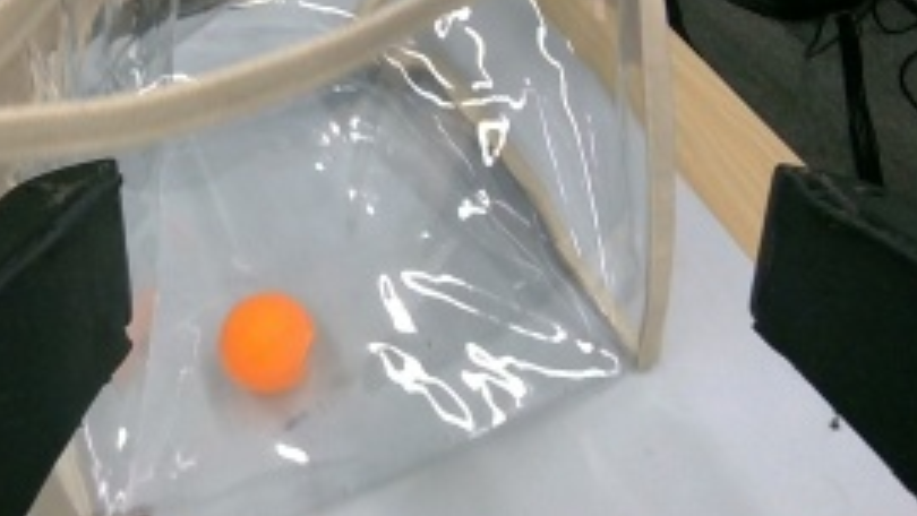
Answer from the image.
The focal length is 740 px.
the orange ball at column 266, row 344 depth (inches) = 13
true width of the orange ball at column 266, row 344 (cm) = 4
